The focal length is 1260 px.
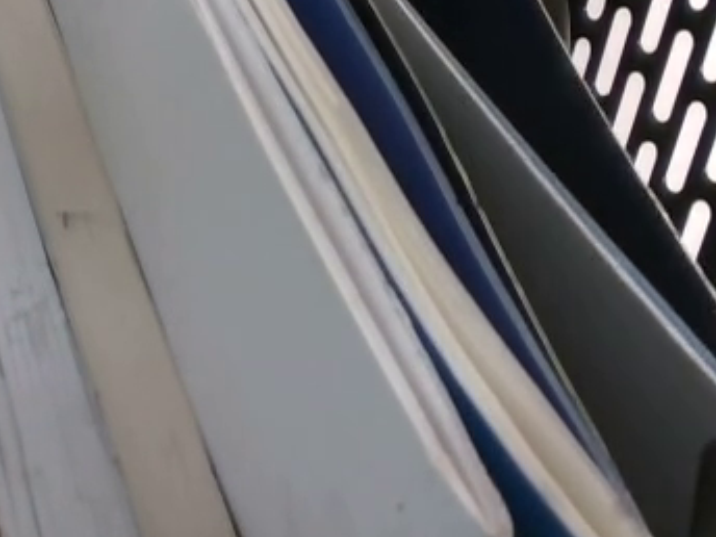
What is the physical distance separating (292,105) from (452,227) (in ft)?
0.088

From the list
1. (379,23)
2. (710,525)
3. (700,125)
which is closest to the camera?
(710,525)

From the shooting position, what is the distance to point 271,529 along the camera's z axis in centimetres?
16.5

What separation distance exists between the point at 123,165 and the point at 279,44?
0.045 m

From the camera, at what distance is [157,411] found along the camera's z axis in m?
0.182

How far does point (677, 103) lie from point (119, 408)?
9.46 inches

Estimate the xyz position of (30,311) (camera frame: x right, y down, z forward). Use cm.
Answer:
(-4.9, 0.6, 18.7)

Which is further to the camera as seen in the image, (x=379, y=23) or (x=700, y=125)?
(x=700, y=125)

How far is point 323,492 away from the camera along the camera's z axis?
0.152 m

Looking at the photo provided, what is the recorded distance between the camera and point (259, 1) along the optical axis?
18.0 cm

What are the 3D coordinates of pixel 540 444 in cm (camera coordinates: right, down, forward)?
(1.9, 1.9, 13.8)

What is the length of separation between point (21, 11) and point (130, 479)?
0.107 meters

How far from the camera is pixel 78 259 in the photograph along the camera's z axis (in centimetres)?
19.8

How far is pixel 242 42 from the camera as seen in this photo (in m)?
0.172

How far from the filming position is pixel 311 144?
0.526 feet

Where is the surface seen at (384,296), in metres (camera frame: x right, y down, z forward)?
(0.003, 0.003, 0.146)

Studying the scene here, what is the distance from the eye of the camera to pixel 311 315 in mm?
151

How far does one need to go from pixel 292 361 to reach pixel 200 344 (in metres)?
0.029

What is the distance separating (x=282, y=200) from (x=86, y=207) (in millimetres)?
62

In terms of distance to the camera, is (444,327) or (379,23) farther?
(379,23)

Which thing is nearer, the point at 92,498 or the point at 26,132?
the point at 92,498

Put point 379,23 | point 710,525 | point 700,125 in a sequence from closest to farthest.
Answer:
point 710,525 → point 379,23 → point 700,125

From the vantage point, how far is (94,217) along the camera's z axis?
0.206m
